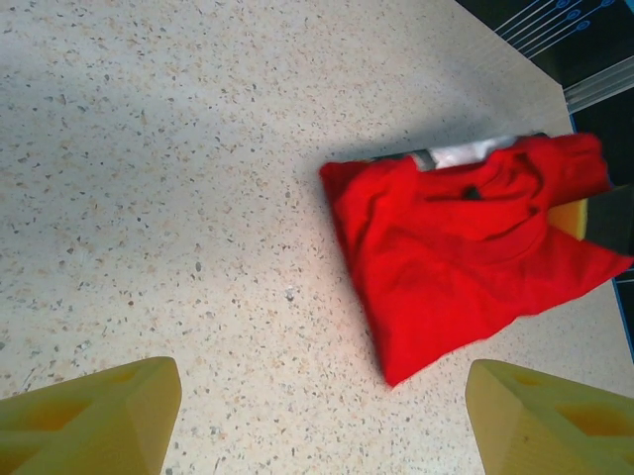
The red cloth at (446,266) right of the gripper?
Yes.
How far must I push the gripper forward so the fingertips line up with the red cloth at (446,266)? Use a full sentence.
For the fingertips to be even with the red cloth at (446,266), the arm must advance 7 inches.
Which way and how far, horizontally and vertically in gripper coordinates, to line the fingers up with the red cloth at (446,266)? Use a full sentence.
To line the gripper up with the red cloth at (446,266) in its own frame, it should move 4 inches to the right and 3 inches down.
